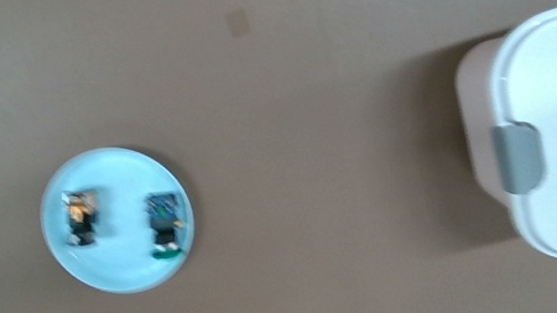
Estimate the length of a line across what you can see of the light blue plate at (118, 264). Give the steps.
Physical size ≈ 18.4 cm
Edge pixels: (86, 282), (149, 157)
Apparent size = √((149 − 86)² + (282 − 157)²) = 140 px
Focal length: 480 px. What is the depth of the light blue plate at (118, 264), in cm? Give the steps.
Depth = focal length × physical size / apparent size = 480 × 18.4 / 140 = 63.1 cm
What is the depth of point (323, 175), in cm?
59.3
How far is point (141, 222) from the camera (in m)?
0.607
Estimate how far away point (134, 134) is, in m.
0.589
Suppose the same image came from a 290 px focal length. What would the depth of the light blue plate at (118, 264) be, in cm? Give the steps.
Depth = focal length × physical size / apparent size = 290 × 18.4 / 140 = 38.1 cm
